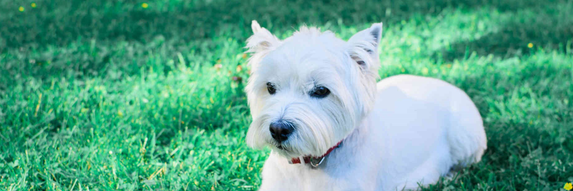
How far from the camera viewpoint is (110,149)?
3.61m

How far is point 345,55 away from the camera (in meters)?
2.62

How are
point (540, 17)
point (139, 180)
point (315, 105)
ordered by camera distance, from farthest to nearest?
point (540, 17) > point (139, 180) > point (315, 105)

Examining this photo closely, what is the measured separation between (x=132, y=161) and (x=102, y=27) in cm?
336

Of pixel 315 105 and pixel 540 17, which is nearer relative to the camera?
pixel 315 105

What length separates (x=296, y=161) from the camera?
110 inches

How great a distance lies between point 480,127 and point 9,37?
17.4 ft

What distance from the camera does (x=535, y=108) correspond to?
14.6 ft

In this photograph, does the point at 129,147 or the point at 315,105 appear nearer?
the point at 315,105

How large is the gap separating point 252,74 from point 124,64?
9.32 ft

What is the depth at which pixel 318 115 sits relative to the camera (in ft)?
8.34

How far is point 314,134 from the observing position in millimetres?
2463

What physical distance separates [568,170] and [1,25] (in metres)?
6.44

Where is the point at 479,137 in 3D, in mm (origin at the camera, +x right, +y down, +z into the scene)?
(1480, 326, 3686)

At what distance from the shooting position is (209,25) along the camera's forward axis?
660cm

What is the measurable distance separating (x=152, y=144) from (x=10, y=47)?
9.52ft

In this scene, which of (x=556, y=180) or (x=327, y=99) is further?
(x=556, y=180)

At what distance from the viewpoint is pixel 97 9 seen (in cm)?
707

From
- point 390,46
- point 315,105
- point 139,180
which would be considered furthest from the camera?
point 390,46

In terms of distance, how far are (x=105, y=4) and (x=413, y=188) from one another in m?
5.61

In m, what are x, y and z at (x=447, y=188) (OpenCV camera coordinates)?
(1.10, 0.64, 3.30)

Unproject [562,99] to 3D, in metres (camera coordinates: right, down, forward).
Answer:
(2.71, 0.04, 4.71)

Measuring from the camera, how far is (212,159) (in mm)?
3680
